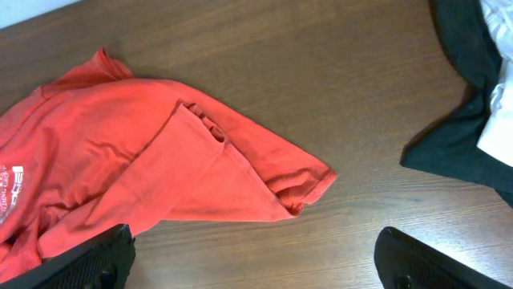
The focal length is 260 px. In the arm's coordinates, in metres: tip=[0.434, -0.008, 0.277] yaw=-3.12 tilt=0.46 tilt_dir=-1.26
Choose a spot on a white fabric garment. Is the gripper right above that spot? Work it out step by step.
White fabric garment: pixel (495, 140)
Where the gripper would land: (282, 170)
Error right in the image ≈ 0.269 m
Error up in the image ≈ 0.043 m
Image right, in the arm's axes = (cos(yaw), sin(yaw)) = (cos(-3.12), sin(-3.12)) = (-1.000, -0.022)
Image up, in the arm's axes = (-sin(yaw), cos(yaw)) = (0.022, -1.000)
Move = error right * image right + error up * image up = 0.269 * (-1.000, -0.022) + 0.043 * (0.022, -1.000) = (-0.268, -0.049) m
Target = tip + move = (0.434, -0.008) + (-0.268, -0.049) = (0.166, -0.057) m
Distance to move = sqrt((-0.268)^2 + (-0.049)^2) = 0.272 m
Lined up (within 0.02 m)? 0.272 >= 0.02, so no
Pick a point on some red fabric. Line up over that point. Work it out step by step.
Red fabric: pixel (136, 155)
Where the gripper would land: (282, 170)
Error right in the image ≈ -0.227 m
Error up in the image ≈ 0.019 m
Image right, in the arm's axes = (cos(yaw), sin(yaw)) = (cos(-3.12), sin(-3.12)) = (-1.000, -0.022)
Image up, in the arm's axes = (-sin(yaw), cos(yaw)) = (0.022, -1.000)
Move = error right * image right + error up * image up = -0.227 * (-1.000, -0.022) + 0.019 * (0.022, -1.000) = (0.227, -0.014) m
Target = tip + move = (0.434, -0.008) + (0.227, -0.014) = (0.661, -0.022) m
Distance to move = sqrt(0.227^2 + (-0.014)^2) = 0.227 m
Lined up to begin with (within 0.02 m)? 0.227 >= 0.02, so no
